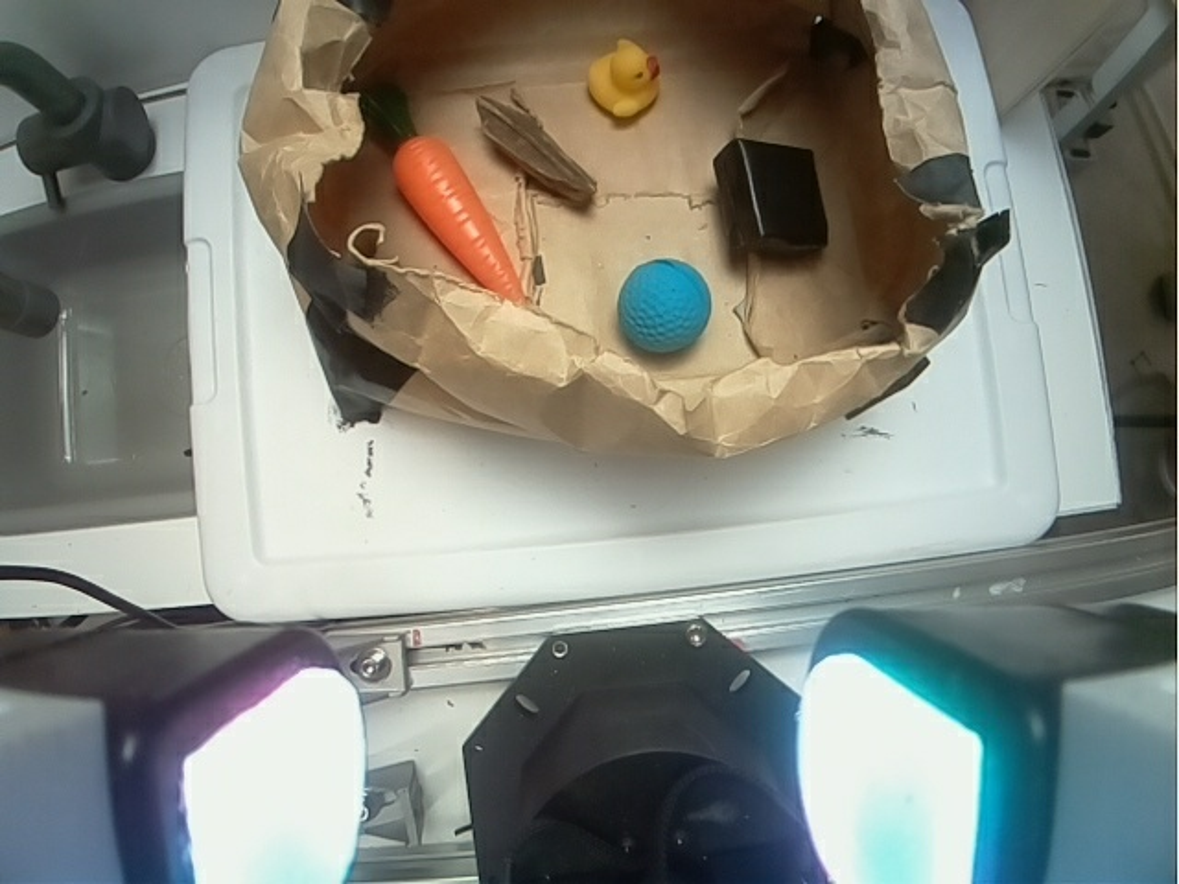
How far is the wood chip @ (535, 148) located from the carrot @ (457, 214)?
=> around 4.9 cm
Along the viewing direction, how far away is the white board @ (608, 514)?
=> around 28.2 cm
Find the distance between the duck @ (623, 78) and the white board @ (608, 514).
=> around 20.4 cm
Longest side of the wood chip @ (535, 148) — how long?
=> around 6.8 cm
